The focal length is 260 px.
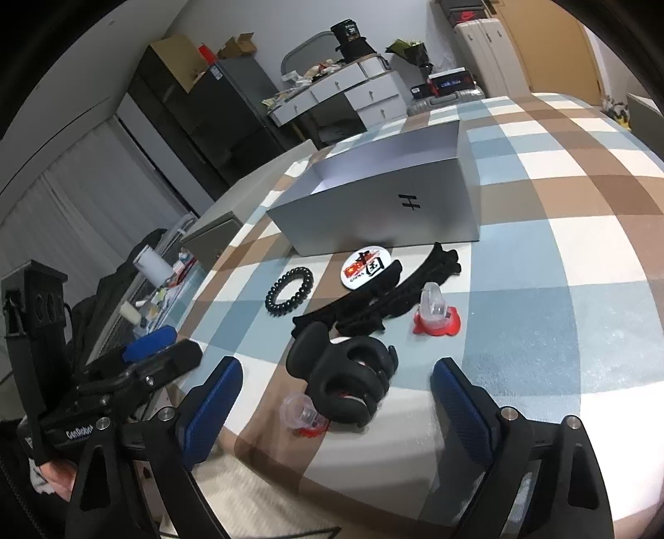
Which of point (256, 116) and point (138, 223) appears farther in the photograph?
point (138, 223)

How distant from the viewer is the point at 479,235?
15.9 centimetres

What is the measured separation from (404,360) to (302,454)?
79mm

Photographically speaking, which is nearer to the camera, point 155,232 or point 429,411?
point 429,411

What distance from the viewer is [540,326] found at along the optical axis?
0.100 meters

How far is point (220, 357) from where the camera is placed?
22.6cm

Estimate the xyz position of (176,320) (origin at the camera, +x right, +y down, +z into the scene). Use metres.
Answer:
(-0.576, 0.115, 0.771)

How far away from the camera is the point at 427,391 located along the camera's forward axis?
0.115 metres

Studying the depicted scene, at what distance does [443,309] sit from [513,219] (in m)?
0.100

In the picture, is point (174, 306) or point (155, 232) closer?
point (174, 306)

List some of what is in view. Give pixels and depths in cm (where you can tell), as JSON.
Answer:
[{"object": "black coil hair tie", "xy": [289, 291]}, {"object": "open grey box", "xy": [374, 216], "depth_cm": 18.5}, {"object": "round white badge", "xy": [365, 265], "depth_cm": 19.5}, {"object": "chunky black clip", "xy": [345, 377], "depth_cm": 11.1}]

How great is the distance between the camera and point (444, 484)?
0.257 feet

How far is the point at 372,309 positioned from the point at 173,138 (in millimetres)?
3039

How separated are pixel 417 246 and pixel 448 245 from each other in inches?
1.00

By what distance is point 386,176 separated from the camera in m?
0.152

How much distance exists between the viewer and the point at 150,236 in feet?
6.151

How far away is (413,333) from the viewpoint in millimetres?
141

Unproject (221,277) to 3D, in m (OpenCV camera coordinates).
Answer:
(-0.185, -0.016, 0.371)
